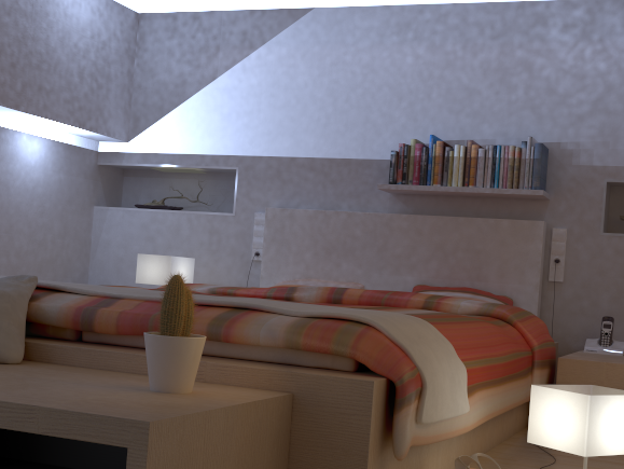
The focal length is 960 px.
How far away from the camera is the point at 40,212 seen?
581cm

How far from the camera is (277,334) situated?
2.48 metres

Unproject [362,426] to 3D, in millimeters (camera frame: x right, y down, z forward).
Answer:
(122, 461, 2277)

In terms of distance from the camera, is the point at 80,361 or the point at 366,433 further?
the point at 80,361

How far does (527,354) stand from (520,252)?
126 centimetres

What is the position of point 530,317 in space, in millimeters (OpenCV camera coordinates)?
(972, 368, 4193)

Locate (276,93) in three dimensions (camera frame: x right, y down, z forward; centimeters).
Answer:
(-21, -85, 583)

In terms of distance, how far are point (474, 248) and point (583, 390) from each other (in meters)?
2.35

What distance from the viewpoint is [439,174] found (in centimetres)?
517

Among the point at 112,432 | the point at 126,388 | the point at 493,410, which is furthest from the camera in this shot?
the point at 493,410

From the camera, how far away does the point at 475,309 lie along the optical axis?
162 inches

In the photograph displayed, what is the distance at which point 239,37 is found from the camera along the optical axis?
596cm

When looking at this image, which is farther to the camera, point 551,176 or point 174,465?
point 551,176

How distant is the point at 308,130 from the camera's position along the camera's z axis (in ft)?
18.8

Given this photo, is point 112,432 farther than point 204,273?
No

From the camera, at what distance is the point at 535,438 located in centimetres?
271

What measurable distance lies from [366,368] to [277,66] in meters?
3.60

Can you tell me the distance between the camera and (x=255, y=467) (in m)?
2.18

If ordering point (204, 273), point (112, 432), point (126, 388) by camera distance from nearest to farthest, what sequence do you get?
point (112, 432) → point (126, 388) → point (204, 273)

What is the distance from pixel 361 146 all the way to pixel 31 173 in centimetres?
194

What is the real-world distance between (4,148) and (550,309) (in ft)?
10.4

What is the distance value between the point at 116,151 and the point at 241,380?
13.4 ft

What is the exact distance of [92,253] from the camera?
6270 mm
